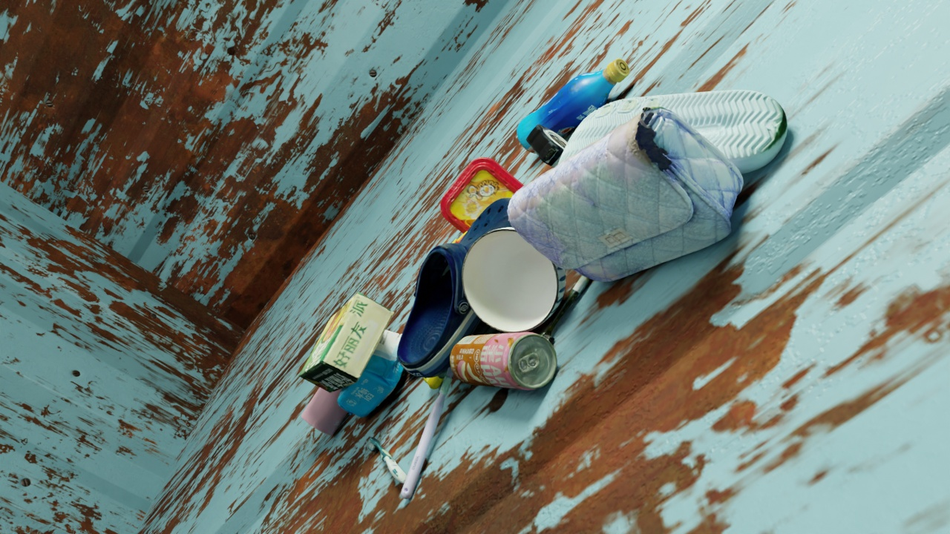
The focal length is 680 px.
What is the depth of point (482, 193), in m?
1.005
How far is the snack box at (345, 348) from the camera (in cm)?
103.6
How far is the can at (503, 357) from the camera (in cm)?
73.3
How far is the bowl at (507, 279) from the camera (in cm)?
76.3
